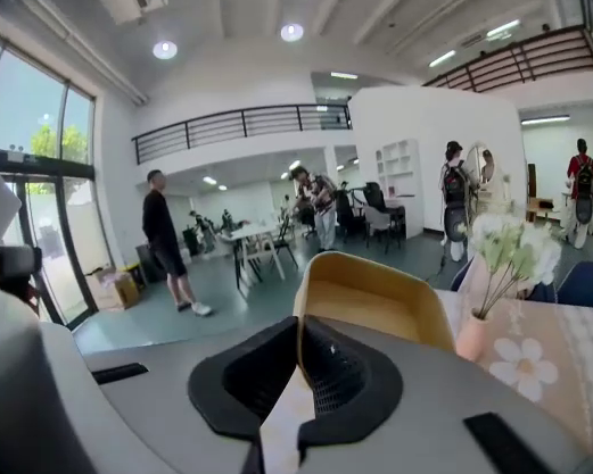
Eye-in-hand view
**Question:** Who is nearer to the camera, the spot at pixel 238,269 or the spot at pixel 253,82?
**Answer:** The spot at pixel 238,269

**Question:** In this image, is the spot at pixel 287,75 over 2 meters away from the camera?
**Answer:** Yes

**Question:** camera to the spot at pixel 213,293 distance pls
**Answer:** 2.27 meters

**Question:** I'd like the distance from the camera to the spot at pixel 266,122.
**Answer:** 3.97 meters

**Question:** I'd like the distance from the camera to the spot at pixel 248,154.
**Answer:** 3.90 meters

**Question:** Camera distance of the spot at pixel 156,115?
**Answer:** 3.28 meters

